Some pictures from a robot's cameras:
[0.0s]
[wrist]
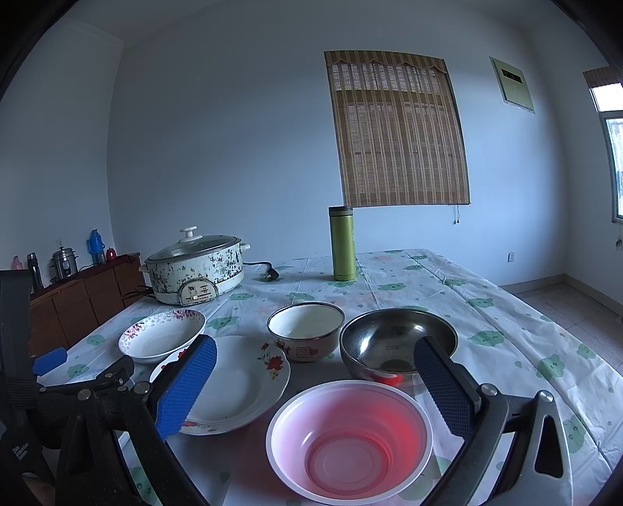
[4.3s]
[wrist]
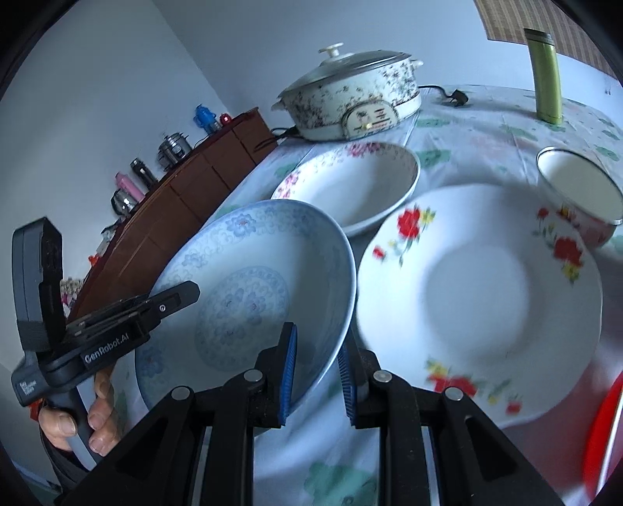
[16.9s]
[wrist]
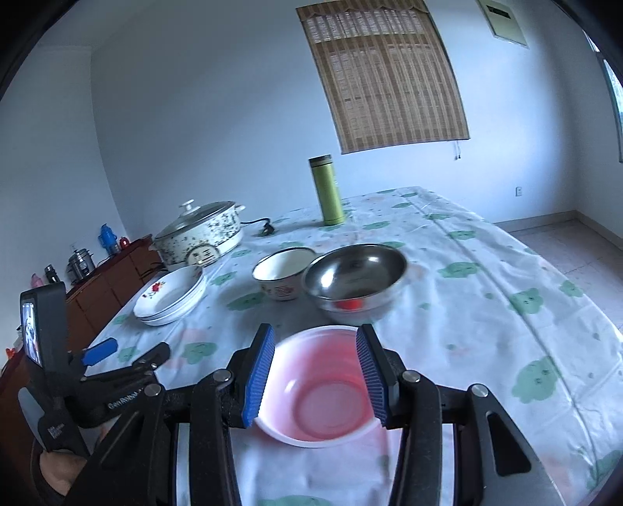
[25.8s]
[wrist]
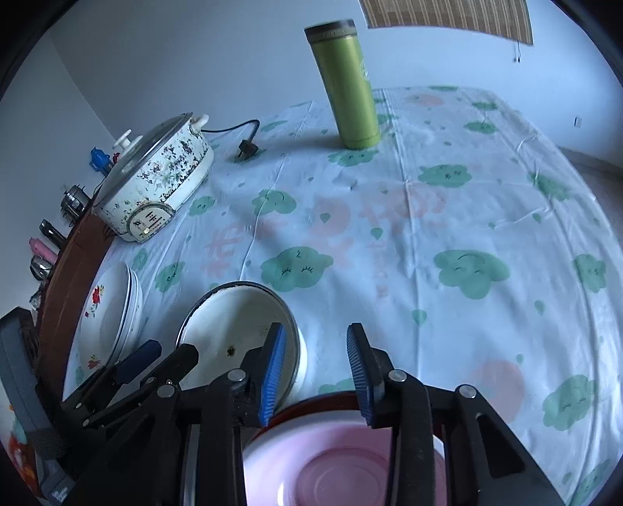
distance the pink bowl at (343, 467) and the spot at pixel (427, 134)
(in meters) 0.39
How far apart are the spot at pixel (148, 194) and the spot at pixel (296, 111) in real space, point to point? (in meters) 0.36
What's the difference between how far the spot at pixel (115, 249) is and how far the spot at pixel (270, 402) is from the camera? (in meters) 0.34
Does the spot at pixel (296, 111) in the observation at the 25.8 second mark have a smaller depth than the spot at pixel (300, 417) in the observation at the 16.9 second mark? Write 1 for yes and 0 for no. 0
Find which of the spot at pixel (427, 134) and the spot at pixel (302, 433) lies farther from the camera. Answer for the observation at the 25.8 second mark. spot at pixel (427, 134)
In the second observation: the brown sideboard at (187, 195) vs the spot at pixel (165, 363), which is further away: brown sideboard at (187, 195)
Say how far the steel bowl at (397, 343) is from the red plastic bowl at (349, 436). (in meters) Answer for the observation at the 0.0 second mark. 0.13
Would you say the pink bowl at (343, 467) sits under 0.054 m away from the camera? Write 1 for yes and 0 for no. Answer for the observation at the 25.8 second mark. 0
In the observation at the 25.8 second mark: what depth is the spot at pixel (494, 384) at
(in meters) 0.12
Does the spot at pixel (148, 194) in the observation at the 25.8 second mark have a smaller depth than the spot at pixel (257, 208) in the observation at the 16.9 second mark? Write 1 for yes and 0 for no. 1
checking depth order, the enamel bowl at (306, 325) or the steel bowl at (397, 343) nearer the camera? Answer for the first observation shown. steel bowl
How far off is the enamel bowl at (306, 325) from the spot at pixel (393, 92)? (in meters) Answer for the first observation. 2.16
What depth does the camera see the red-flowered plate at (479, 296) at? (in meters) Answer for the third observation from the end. 0.14
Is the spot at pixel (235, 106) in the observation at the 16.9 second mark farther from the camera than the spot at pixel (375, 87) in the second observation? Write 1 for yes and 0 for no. 1
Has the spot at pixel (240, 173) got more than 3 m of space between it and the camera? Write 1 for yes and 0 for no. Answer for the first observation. 0
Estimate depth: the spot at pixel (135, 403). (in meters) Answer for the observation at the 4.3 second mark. 0.20
